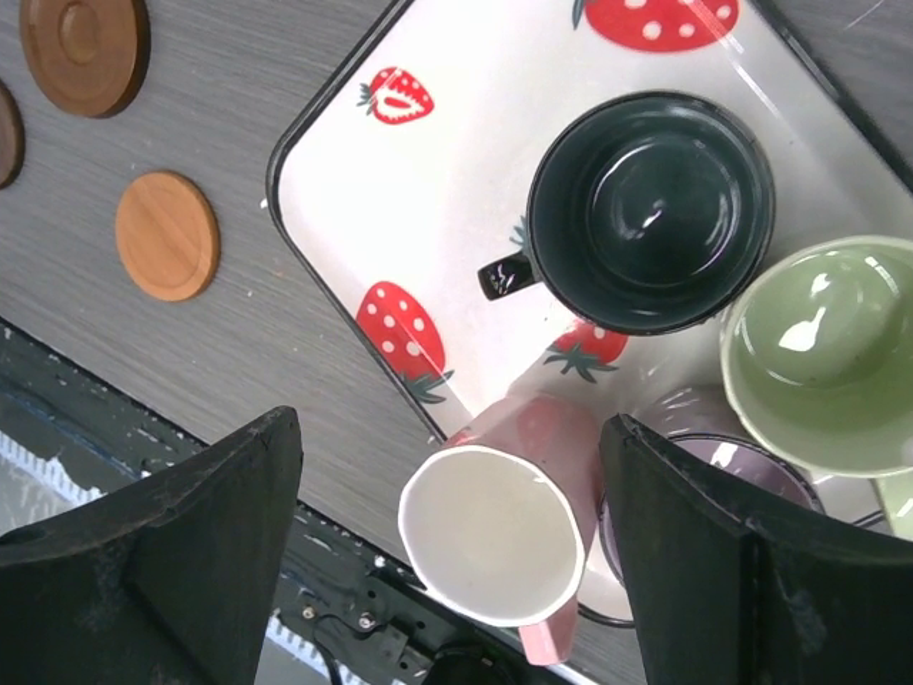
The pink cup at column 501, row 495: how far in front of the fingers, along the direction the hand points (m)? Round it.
0.04 metres
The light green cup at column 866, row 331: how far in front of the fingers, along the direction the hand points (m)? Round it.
0.11 metres
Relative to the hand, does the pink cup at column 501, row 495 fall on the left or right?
right
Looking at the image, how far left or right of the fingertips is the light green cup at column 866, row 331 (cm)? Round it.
19 centimetres to the right
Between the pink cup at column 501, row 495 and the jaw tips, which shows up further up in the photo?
the jaw tips
